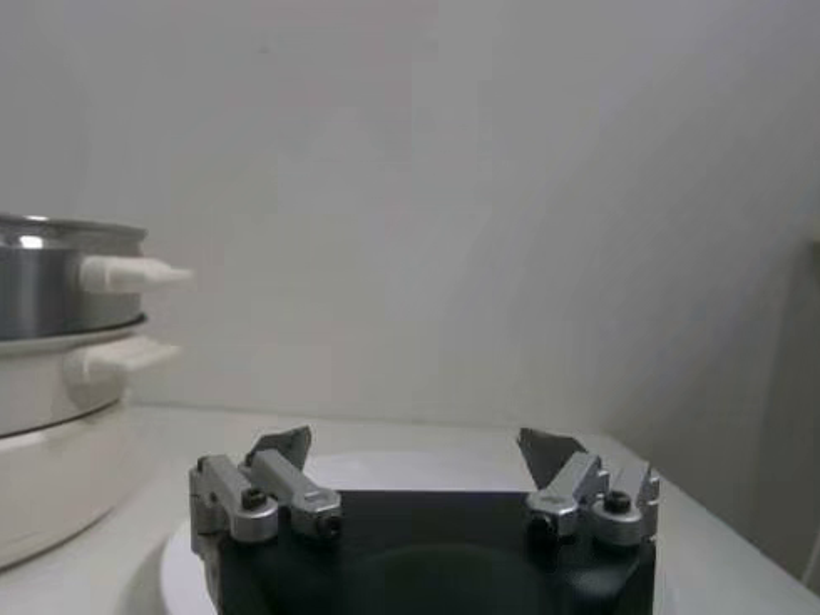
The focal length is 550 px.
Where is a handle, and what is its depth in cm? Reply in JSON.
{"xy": [111, 274], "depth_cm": 35.3}
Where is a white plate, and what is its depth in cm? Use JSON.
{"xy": [360, 470], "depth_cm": 49.1}
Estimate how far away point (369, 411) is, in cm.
72.3
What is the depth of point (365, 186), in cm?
69.8
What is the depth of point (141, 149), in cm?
68.5
